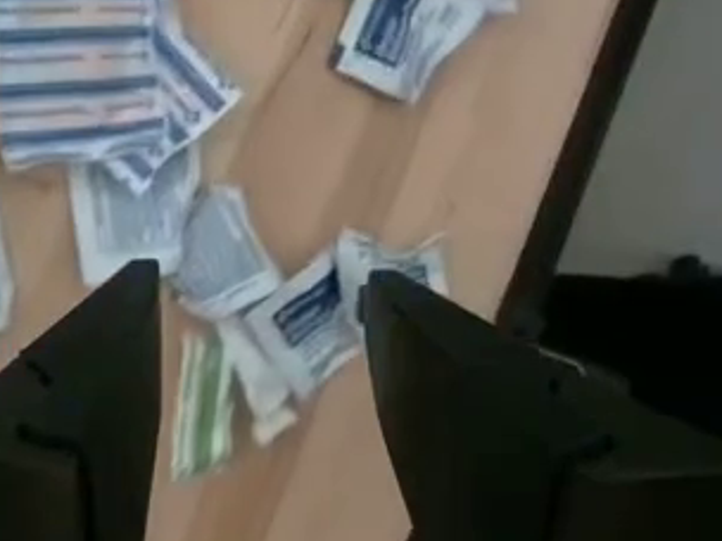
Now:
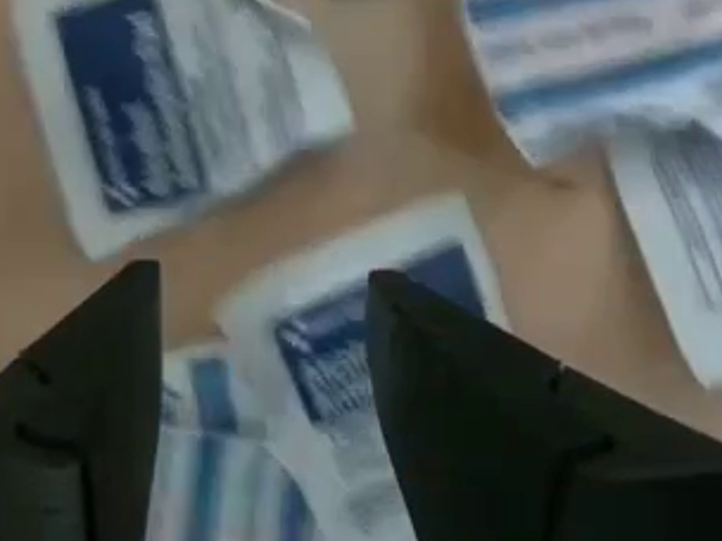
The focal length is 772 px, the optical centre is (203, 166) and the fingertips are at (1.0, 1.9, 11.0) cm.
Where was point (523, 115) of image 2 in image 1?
[14, 147]
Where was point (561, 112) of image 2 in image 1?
[33, 148]
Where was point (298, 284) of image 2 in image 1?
out of view
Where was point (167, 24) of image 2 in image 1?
out of view
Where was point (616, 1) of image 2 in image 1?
[72, 99]
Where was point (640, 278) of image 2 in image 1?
[72, 235]
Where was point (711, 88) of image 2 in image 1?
[111, 147]
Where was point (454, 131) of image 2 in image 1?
out of view
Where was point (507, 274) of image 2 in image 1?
[7, 226]
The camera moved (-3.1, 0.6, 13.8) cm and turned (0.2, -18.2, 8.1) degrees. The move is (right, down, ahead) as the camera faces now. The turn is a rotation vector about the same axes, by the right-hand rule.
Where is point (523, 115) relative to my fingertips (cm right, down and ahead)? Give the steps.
In image 1: (14, 147)
Lens distortion: small
Corrected for the turn = (14, 147) rotated by (-0.2, 18.2, -8.1) degrees = (262, 159)
Parallax in x = 262 - 523 = -261 px
Pixels from centre = 262 - 203 = 59 px
Depth = (focal length * move right - pixels from centre * move ahead) / parallax = (772 * (-3.1) - 59 * 13.8) / (-261) = (-2393.2 - 814.2) / (-261) = -3207.4 / (-261) = 12.3 cm
Right of the camera = (x - centre x) * depth / focal length = (523 - 203) * 12.3 / 772 = 5.1 cm
Down from the camera = (y - centre y) * depth / focal length = (115 - 166) * 12.3 / 772 = -0.8 cm
Offset = (right, down, depth) - fingertips = (5.1, -0.8, 12.3) - (1.0, 1.9, 11.0) = (4.1, -2.7, 1.3) cm
If I closed now, would that point be between the fingertips? no
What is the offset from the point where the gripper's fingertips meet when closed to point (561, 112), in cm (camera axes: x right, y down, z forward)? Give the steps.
In image 1: (33, 148)
Lens distortion: small
Corrected for the turn = (33, 148) rotated by (-0.2, 18.2, -8.1) degrees = (280, 157)
Parallax in x = 280 - 561 = -281 px
Pixels from centre = 280 - 203 = 77 px
Depth = (focal length * move right - pixels from centre * move ahead) / parallax = (772 * (-3.1) - 77 * 13.8) / (-281) = (-2393.2 - 1062.6) / (-281) = -3455.8 / (-281) = 12.3 cm
Right of the camera = (x - centre x) * depth / focal length = (561 - 203) * 12.3 / 772 = 5.7 cm
Down from the camera = (y - centre y) * depth / focal length = (112 - 166) * 12.3 / 772 = -0.9 cm
Offset = (right, down, depth) - fingertips = (5.7, -0.9, 12.3) - (1.0, 1.9, 11.0) = (4.7, -2.8, 1.3) cm
If I closed now, would that point be between the fingertips? no
